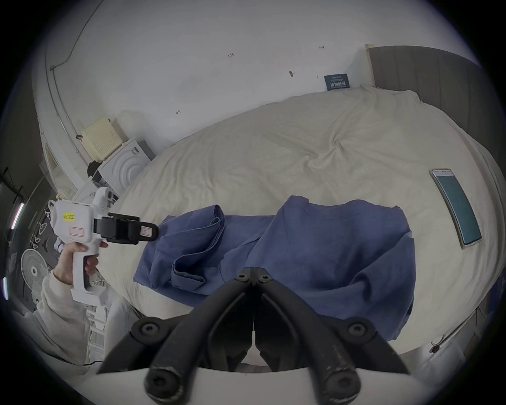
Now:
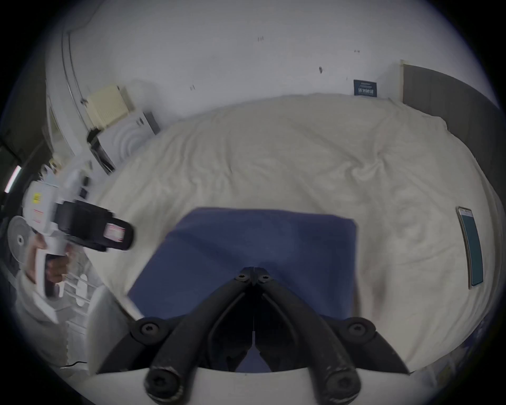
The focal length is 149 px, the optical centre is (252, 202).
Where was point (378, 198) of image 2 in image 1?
[332, 180]
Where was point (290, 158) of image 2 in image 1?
[258, 164]
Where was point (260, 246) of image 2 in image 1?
[229, 233]
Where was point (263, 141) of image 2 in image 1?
[238, 153]
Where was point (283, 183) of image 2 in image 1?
[251, 185]
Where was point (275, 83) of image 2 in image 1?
[252, 95]
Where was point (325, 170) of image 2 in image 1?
[285, 167]
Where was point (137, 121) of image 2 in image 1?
[132, 150]
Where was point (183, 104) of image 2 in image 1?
[173, 129]
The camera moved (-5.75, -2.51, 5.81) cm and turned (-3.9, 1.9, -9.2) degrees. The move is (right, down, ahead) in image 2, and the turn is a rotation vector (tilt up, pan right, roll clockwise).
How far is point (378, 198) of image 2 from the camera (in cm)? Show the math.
In image 1: (332, 180)
Lens distortion: too large to triangulate
Depth by eye ≈ 17.8 cm
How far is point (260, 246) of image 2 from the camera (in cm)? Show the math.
In image 1: (229, 233)
Lens distortion: small
Without the rotation = (229, 233) rotated by (3.9, -1.9, 9.2) degrees = (220, 218)
Parallax in x = 220 - 260 = -40 px
Pixels from centre = 220 - 252 = -32 px
Depth = (focal length × move right - pixels from centre × move ahead) / parallax = (149 × (-5.75) - (-32) × 5.81) / (-40) = (-856.75 - (-185.92)) / (-40) = -670.83 / (-40) = 16.8 cm
